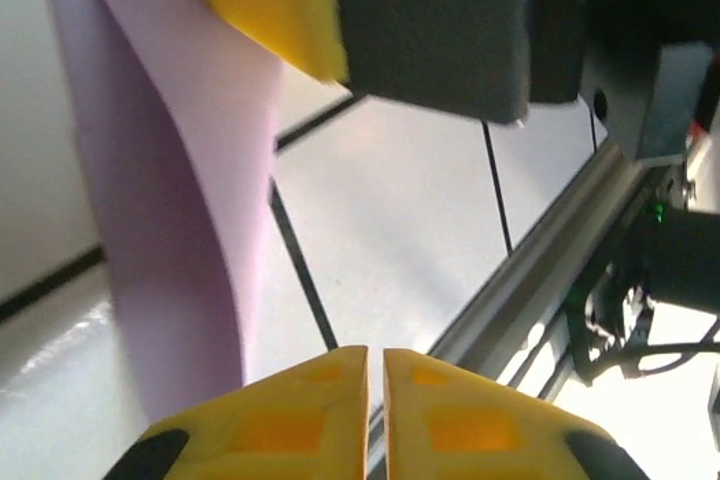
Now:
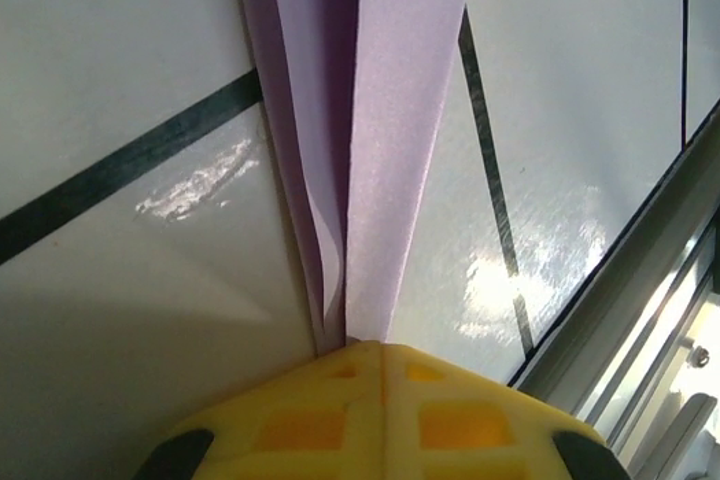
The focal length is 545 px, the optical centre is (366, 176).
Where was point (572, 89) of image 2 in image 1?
[380, 221]
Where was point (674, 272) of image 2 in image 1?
[524, 352]
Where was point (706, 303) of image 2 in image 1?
[569, 379]
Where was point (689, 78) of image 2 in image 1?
[505, 200]
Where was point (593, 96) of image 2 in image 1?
[402, 224]
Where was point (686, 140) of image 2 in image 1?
[512, 248]
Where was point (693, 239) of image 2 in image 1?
[540, 324]
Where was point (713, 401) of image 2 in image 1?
hidden
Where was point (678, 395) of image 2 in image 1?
hidden
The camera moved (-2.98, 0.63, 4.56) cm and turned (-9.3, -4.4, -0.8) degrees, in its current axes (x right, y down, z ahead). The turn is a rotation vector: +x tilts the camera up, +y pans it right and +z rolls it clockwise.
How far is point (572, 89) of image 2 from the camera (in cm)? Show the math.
Same point in image 1: (380, 221)
Lens distortion: small
Corrected for the turn = (380, 221) rotated by (9.3, 4.4, 0.8) degrees = (422, 133)
Parallax in x = 422 − 572 = -150 px
Pixels from centre = 422 − 366 = 56 px
Depth = (focal length × move right − pixels from centre × move ahead) ÷ parallax = (545 × (-2.98) − 56 × 4.56) ÷ (-150) = (-1624.1 − 255.36) ÷ (-150) = -1879.46 ÷ (-150) = 12.5 cm
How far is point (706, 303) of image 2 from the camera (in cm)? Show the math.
Same point in image 1: (569, 379)
Lens distortion: small
Corrected for the turn = (569, 379) rotated by (9.3, 4.4, 0.8) degrees = (605, 291)
Parallax in x = 605 − 706 = -101 px
Pixels from centre = 605 − 366 = 239 px
Depth = (focal length × move right − pixels from centre × move ahead) ÷ parallax = (545 × (-2.98) − 239 × 4.56) ÷ (-101) = (-1624.1 − 1089.84) ÷ (-101) = -2713.94 ÷ (-101) = 26.9 cm
